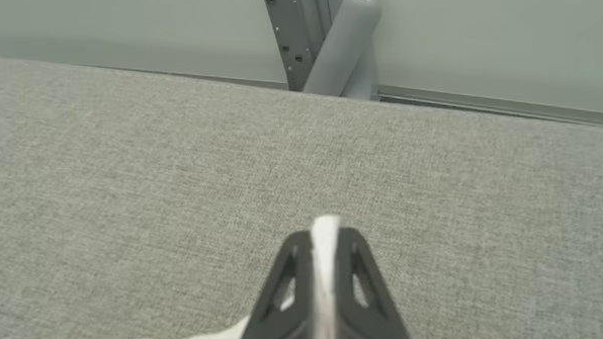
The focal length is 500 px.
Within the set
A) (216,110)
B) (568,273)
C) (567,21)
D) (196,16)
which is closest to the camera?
(568,273)

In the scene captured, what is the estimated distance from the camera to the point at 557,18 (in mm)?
419

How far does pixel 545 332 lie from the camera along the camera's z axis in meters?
0.148

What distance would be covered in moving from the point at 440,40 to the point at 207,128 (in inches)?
12.36

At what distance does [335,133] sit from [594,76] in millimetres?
352

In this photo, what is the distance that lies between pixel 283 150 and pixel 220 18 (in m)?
0.358

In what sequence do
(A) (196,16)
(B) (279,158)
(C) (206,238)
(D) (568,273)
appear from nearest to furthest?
(D) (568,273) → (C) (206,238) → (B) (279,158) → (A) (196,16)

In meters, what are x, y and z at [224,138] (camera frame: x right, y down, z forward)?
(-0.034, -0.013, 0.223)

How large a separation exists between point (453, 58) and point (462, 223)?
0.340 meters

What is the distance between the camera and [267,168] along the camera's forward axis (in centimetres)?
20.7

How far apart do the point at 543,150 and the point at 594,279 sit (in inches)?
2.25

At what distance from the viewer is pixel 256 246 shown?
181mm

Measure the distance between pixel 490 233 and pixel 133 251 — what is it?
0.130 metres

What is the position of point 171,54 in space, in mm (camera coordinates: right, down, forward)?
(-153, -135, 600)

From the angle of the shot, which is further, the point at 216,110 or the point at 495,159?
the point at 216,110

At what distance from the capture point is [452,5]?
43.7cm

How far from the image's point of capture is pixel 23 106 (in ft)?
0.832

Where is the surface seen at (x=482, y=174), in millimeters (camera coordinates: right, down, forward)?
(70, 2, 193)

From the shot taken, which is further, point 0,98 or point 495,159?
point 0,98

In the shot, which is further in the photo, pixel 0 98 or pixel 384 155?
pixel 0 98

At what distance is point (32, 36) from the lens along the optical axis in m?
0.660

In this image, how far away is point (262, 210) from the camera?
19.2 cm

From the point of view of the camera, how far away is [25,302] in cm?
17.5
